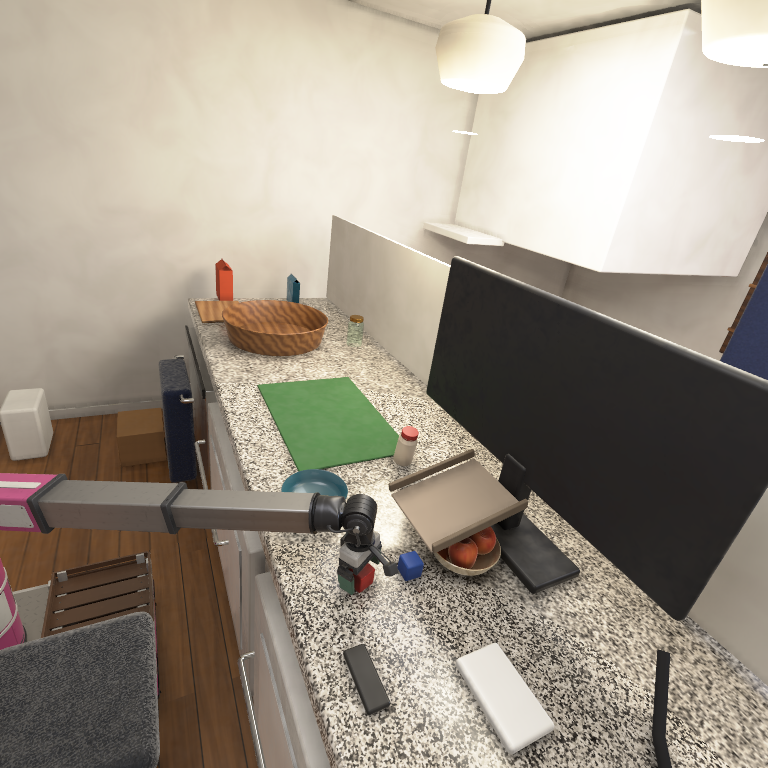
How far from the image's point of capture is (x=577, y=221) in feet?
8.764

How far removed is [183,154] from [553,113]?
7.416 feet

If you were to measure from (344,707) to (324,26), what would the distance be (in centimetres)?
340.8

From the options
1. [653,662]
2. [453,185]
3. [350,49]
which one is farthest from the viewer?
[453,185]

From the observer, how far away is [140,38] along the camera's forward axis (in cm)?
244.3

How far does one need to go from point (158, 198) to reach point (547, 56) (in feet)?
8.304

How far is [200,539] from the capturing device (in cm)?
233.2

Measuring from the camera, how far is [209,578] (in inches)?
83.96

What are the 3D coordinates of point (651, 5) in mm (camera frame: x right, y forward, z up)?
(1305, 2215, 1846)

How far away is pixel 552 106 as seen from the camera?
9.050 ft

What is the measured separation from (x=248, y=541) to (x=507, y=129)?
10.112 feet

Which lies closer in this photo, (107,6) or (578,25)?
(107,6)

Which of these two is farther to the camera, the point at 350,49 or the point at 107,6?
the point at 350,49

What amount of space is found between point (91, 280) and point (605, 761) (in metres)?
3.293

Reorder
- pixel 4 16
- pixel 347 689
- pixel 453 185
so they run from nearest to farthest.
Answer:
pixel 347 689 → pixel 4 16 → pixel 453 185

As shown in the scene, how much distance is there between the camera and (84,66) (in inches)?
94.36

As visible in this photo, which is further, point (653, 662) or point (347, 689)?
point (653, 662)

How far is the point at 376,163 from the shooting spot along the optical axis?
328.9cm

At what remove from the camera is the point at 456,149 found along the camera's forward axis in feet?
11.510

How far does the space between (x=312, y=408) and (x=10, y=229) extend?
2.200 meters

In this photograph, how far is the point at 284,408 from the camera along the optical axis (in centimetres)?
177.5

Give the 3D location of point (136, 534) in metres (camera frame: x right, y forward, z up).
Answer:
(-1.257, 2.307, -0.764)

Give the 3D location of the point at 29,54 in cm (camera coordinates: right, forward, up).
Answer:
(-178.8, 229.0, 166.2)
